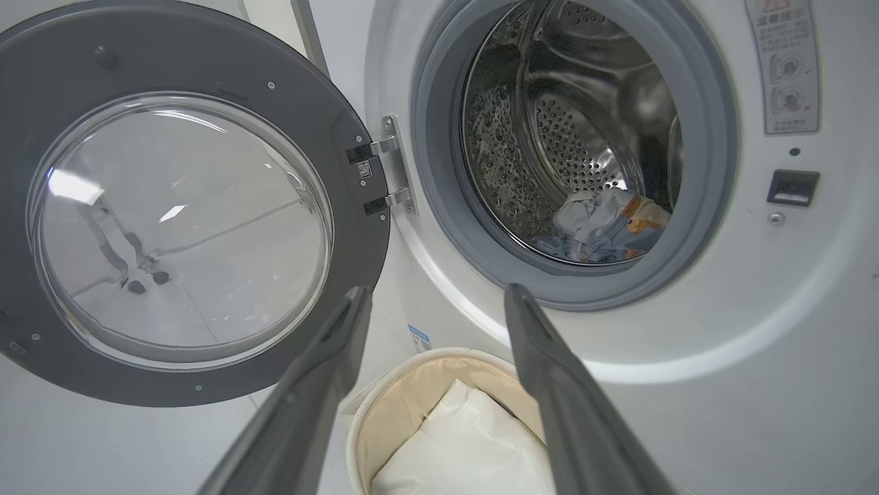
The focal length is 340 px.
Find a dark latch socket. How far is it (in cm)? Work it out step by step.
Pixel: (794, 187)
Endpoints: (791, 205), (795, 170)
Size in pixels = √((795 − 791)² + (205 − 170)²) = 35 px
Real size ≈ 2.0 cm
Depth = focal length × real size / size in pixels = 340 × 2.0 / 35 = 19.4 cm
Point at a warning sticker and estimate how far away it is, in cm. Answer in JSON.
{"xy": [782, 69], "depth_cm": 16.8}
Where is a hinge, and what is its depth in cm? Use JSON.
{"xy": [397, 169], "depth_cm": 45.1}
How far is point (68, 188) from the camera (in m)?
0.293
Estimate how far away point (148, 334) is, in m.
0.352
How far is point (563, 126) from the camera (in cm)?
58.7
